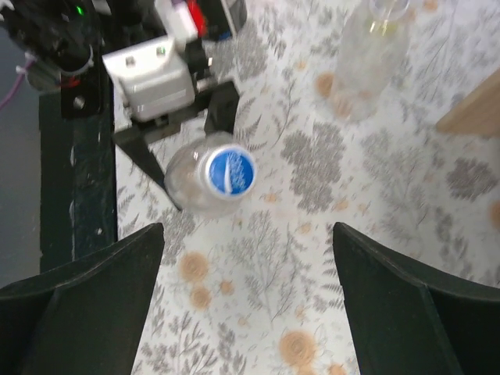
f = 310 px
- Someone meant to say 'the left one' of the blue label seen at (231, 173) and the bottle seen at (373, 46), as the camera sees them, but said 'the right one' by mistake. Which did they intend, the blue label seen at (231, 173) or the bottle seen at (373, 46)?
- The blue label
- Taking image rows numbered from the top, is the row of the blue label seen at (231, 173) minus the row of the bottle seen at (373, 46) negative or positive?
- Positive
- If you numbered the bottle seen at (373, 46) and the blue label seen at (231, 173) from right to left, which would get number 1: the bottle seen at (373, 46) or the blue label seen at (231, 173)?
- The bottle
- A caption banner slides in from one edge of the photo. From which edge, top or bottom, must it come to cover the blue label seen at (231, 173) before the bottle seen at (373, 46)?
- Bottom
